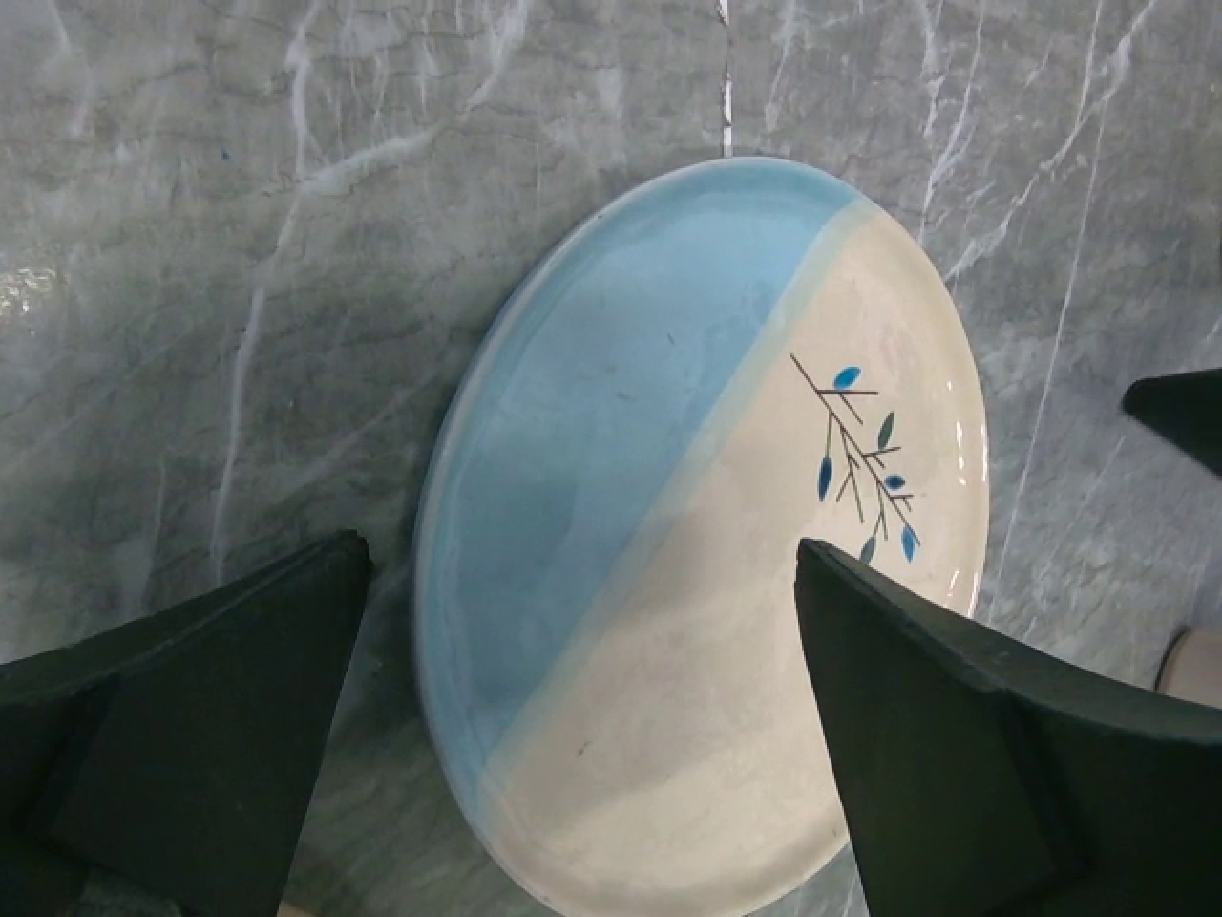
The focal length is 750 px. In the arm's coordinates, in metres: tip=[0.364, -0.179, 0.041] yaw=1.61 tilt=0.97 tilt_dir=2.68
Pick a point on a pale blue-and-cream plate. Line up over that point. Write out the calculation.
Pale blue-and-cream plate: pixel (705, 516)
Going straight down, the gripper lands at: (526, 536)
Offset right in the image ≈ 0.053 m
Offset up in the image ≈ 0.001 m
Image right, in the arm's axes = (cos(yaw), sin(yaw)) = (cos(1.61), sin(1.61)) = (-0.039, 0.999)
Image up, in the arm's axes = (-sin(yaw), cos(yaw)) = (-0.999, -0.039)
Move = offset right * image right + offset up * image up = 0.053 * (-0.039, 0.999) + 0.001 * (-0.999, -0.039) = (-0.003, 0.053) m
Target = tip + move = (0.364, -0.179) + (-0.003, 0.053) = (0.361, -0.126) m
Length of the move = sqrt((-0.003)^2 + 0.053^2) = 0.053 m
Lined up before moving (within 0.02 m)? 0.053 >= 0.02, so no
